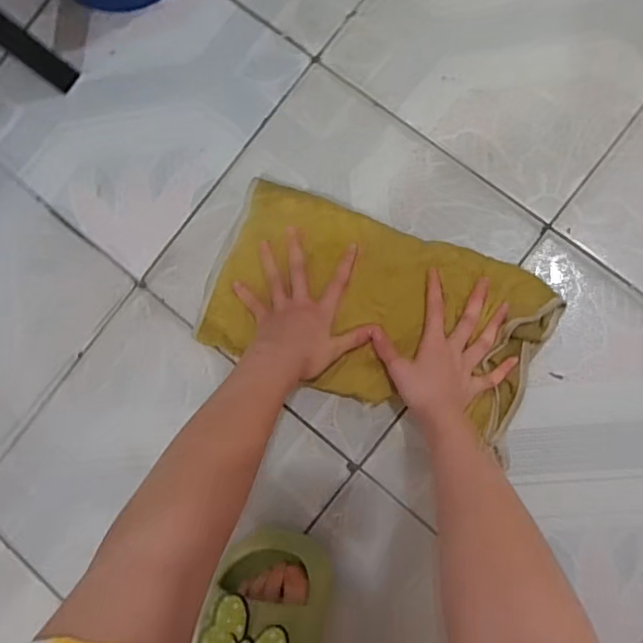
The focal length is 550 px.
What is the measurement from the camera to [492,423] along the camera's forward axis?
505 millimetres

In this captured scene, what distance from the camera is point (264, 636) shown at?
468mm

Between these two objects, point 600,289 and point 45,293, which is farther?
point 45,293

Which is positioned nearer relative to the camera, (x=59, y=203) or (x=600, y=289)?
(x=600, y=289)

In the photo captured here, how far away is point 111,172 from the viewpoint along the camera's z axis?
24.77 inches

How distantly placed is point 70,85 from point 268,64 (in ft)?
0.748

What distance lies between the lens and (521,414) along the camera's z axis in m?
0.509

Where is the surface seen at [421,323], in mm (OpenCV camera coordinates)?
(98, 2, 524)

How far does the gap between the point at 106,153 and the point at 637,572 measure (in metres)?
0.691

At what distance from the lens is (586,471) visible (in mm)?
497

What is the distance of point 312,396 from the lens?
1.828ft

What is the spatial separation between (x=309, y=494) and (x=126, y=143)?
1.399ft

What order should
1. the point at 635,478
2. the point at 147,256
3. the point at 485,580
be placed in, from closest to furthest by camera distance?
1. the point at 485,580
2. the point at 635,478
3. the point at 147,256

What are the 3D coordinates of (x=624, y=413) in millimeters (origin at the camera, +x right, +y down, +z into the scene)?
(289, 88, 497)

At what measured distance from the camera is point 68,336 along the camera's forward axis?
62.5cm

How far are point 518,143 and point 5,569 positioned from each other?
27.78 inches

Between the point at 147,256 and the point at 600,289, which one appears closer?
the point at 600,289

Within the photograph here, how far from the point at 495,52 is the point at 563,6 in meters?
0.081

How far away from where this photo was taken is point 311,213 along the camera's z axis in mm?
559

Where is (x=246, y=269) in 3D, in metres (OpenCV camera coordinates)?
(-0.074, -0.053, 0.568)

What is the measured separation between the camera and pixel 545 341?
499mm

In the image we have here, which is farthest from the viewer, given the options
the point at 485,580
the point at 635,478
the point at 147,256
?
the point at 147,256

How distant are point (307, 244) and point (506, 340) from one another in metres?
0.218
